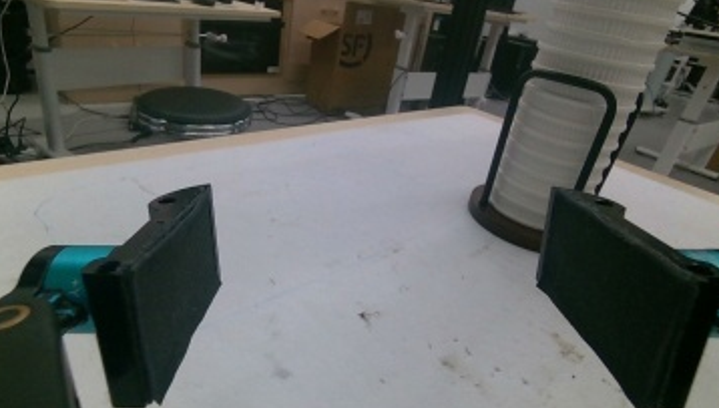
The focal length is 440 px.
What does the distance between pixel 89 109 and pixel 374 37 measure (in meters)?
1.57

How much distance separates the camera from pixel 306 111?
8.665 feet

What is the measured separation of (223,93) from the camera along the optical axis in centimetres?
132.4

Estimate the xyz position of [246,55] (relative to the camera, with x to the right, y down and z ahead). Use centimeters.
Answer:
(-68.9, -90.0, 260.2)

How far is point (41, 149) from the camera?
153.2 cm

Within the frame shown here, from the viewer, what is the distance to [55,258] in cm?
7.6

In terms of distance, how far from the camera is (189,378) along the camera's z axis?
0.610 ft

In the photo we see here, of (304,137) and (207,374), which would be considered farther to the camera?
(304,137)

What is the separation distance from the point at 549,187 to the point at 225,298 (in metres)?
0.25

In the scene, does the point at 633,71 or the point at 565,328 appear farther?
the point at 633,71

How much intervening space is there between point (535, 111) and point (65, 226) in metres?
0.33

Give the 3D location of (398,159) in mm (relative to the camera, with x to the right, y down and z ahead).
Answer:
(42, -48, 474)

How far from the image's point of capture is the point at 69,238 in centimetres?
25.6

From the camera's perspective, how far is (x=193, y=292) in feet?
0.28

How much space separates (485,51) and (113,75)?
7.389 ft

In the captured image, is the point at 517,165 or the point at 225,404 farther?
the point at 517,165

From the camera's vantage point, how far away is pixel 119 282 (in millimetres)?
63

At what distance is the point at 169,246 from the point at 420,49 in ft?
8.00

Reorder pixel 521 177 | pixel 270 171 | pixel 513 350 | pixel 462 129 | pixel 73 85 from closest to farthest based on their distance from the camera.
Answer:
pixel 513 350 < pixel 521 177 < pixel 270 171 < pixel 462 129 < pixel 73 85

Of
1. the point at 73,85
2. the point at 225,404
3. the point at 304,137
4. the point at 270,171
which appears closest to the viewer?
the point at 225,404

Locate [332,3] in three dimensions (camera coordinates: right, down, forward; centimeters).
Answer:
(-17.7, -129.0, 278.4)

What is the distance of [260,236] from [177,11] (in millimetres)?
1257

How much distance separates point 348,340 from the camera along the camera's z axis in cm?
22.4
